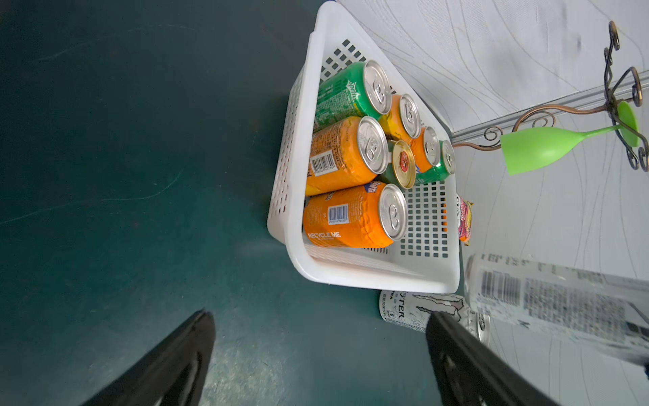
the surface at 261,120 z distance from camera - 0.276 meters
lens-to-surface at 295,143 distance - 0.175 meters
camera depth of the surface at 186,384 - 0.083 meters
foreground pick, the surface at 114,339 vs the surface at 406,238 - the surface at 114,339
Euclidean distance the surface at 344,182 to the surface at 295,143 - 0.073 meters
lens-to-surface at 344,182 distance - 0.228 meters
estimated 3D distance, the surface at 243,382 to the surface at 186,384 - 0.179 meters
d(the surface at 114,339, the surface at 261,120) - 0.229 meters
